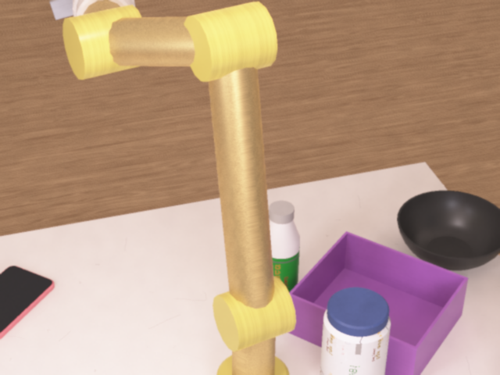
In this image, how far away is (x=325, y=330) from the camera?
43.94 inches

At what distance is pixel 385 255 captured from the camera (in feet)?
4.28

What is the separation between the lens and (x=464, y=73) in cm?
353.7

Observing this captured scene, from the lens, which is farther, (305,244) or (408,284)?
(305,244)

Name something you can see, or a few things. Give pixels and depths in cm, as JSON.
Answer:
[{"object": "bowl", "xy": [451, 229], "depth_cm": 141.7}, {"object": "bin", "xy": [401, 289], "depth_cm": 131.7}]

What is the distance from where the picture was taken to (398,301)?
130.2 centimetres

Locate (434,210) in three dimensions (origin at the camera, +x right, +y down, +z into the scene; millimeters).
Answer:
(254, 32, 1420)

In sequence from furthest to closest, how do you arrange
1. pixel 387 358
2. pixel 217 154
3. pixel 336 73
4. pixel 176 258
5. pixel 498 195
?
pixel 336 73 → pixel 498 195 → pixel 176 258 → pixel 387 358 → pixel 217 154

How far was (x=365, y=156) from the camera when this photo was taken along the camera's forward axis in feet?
10.22

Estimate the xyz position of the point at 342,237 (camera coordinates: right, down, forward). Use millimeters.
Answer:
(117, 64, 1313)

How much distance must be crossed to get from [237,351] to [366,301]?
149mm

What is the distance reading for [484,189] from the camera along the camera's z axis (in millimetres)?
2981

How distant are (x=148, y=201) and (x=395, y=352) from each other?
180.9 centimetres

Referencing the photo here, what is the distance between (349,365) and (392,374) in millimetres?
103

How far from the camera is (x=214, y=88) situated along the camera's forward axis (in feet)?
3.19

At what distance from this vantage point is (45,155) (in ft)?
10.18

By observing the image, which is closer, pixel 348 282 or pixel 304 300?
pixel 304 300

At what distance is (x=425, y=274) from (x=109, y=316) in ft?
1.29
